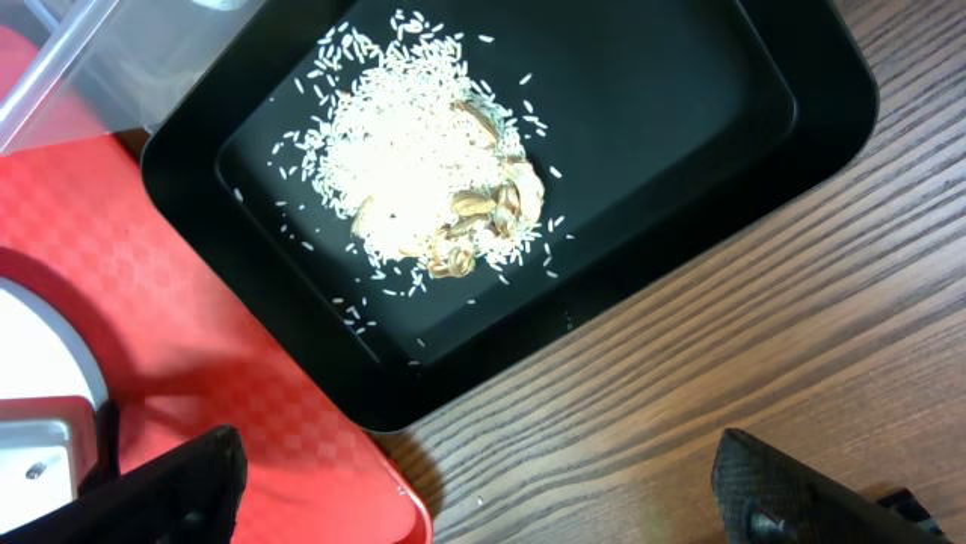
Give the sideways direction in the photo in which the black tray @ (702, 97) must be moved to align with the gripper.
Left.
The red tray @ (199, 370) doesn't move, so does the black tray @ (702, 97) have to travel farther from the camera or closer to the camera to get to it?
Farther.
Judging by the picture, is the red tray @ (199, 370) right of the gripper or left of it?
Left.
If the gripper has to avoid the black tray @ (702, 97), which way should it move vertically in the image, up or down?
Down.
As seen in the frame, should the red tray @ (199, 370) be carried up or down to reach the black tray @ (702, 97)?
Up.
